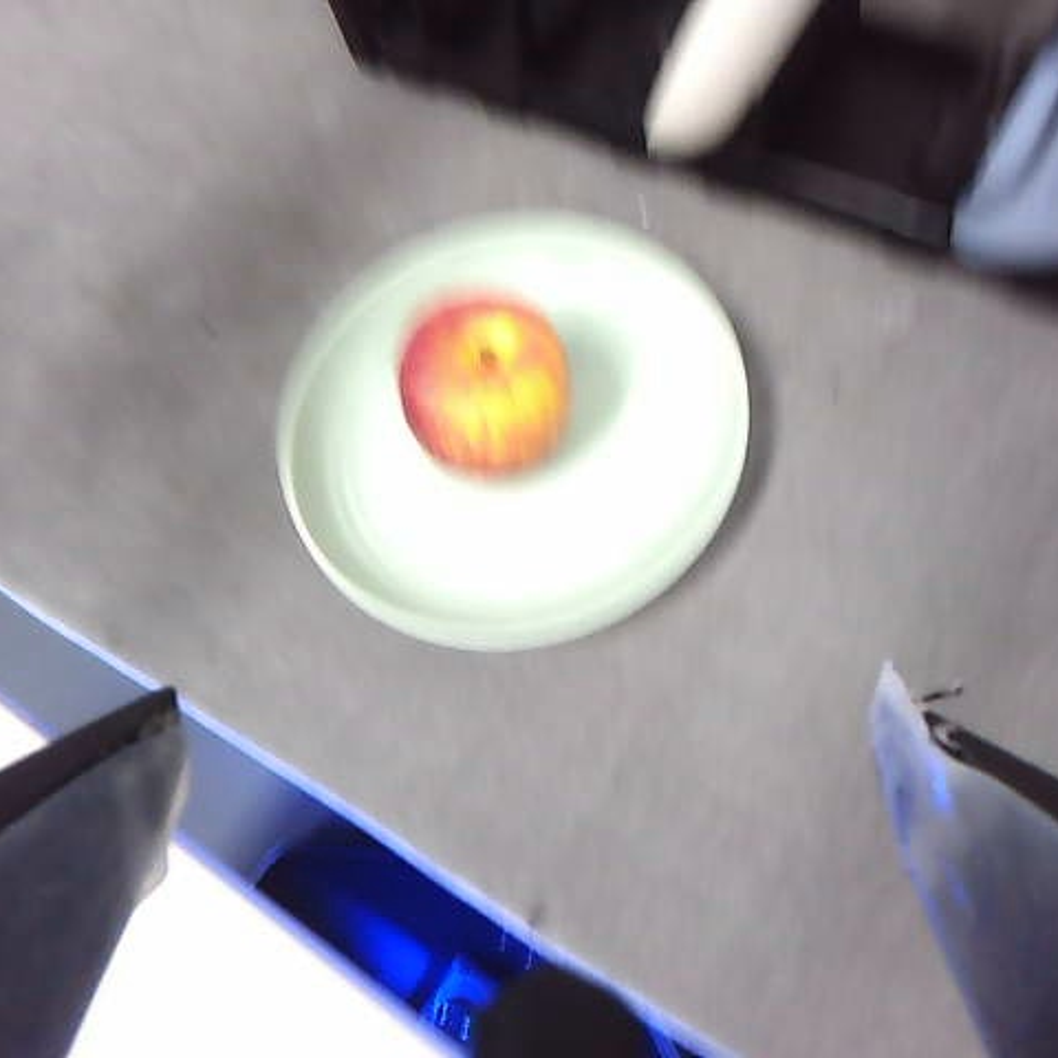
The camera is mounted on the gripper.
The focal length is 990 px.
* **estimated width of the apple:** 7 cm
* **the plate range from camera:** 41 cm
